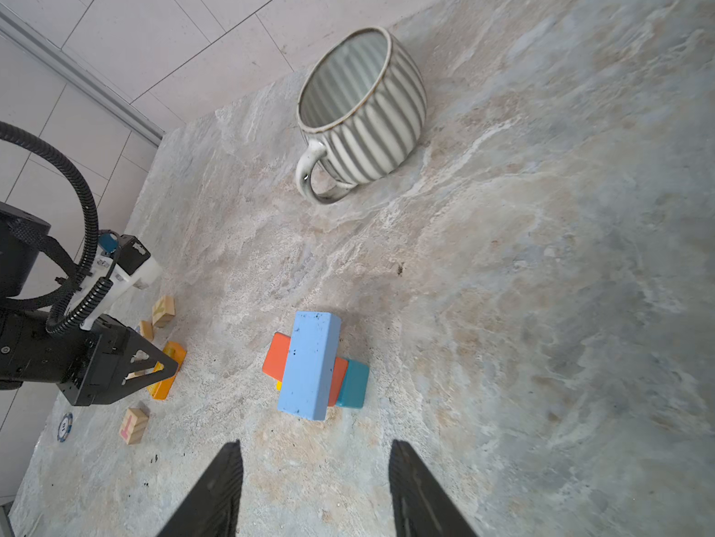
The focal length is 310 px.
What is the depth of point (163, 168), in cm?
60.9
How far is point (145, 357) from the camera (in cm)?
37.4
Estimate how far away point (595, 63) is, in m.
0.21
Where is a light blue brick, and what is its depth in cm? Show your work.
Pixel: (303, 398)
Opposite edges: (286, 360), (332, 368)
Apparent size = √((332 - 286)² + (368 - 360)²) = 47 px
Real size ≈ 3.0 cm
Distance from the camera = focal length × real size / apparent size = 310 × 3.0 / 47 = 19.8 cm
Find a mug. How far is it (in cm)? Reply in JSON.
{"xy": [361, 105], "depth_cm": 21.3}
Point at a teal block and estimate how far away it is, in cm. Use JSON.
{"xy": [352, 395], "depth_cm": 21.2}
